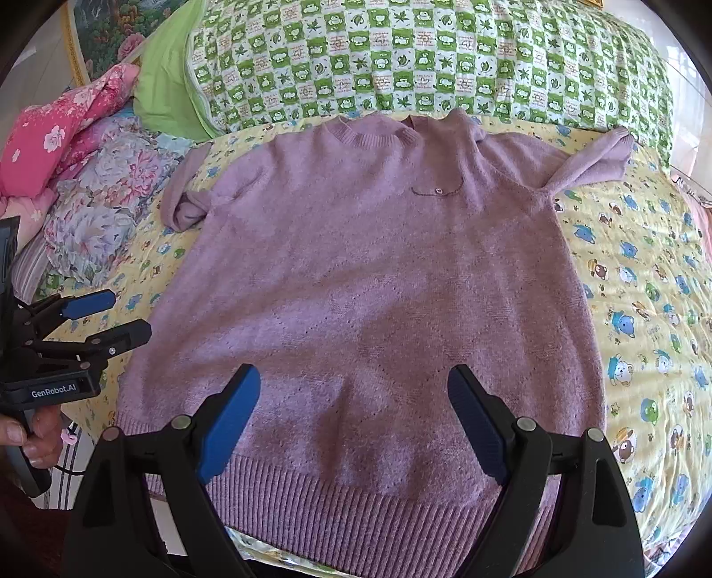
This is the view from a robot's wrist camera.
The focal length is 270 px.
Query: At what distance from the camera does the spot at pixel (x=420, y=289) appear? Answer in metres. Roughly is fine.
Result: 0.24
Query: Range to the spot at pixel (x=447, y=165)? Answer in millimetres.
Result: 327
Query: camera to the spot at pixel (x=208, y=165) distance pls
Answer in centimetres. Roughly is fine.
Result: 48
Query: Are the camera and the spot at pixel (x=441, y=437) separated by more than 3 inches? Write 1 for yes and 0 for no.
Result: 1
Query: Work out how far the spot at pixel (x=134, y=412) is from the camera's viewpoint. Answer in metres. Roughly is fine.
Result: 0.18
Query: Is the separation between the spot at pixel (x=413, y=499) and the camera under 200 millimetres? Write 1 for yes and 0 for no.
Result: 1
